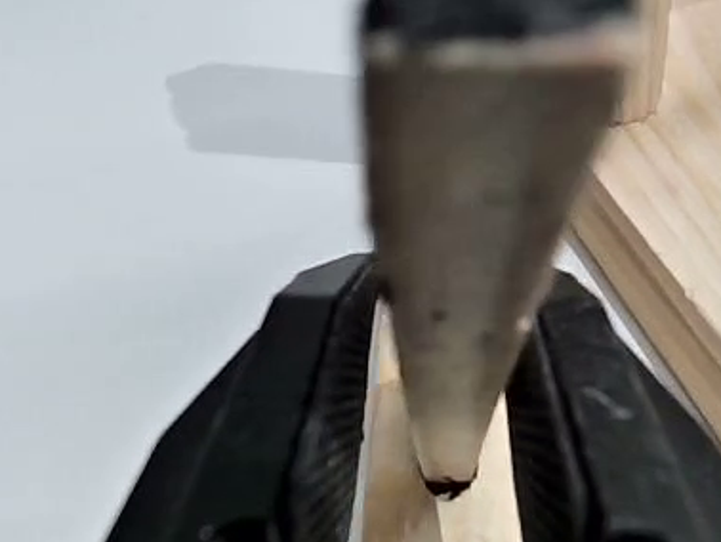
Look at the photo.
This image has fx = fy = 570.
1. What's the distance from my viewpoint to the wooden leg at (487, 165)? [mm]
37 millimeters.
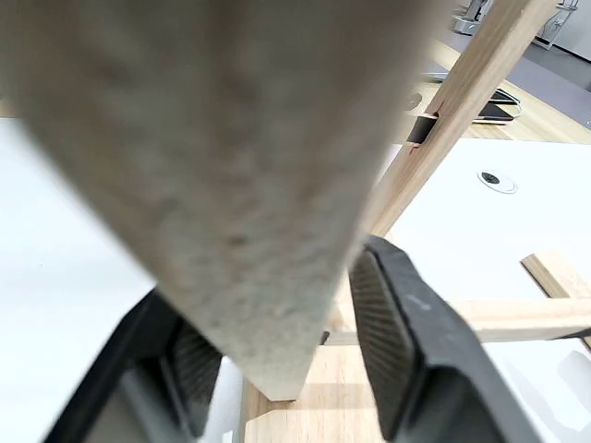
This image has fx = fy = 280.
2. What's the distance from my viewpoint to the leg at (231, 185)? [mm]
35 millimeters.
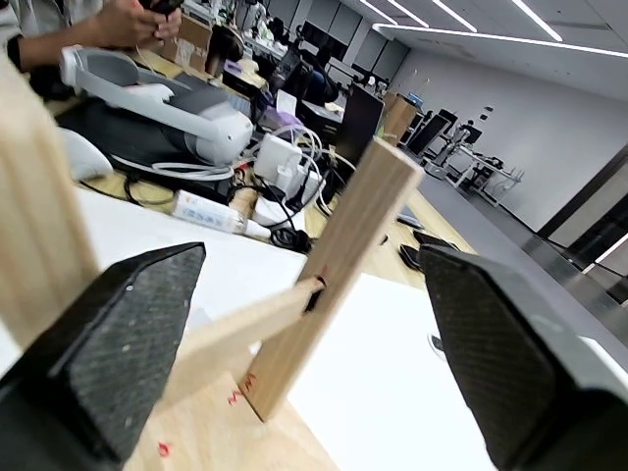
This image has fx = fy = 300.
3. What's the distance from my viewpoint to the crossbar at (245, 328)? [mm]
140 millimeters.
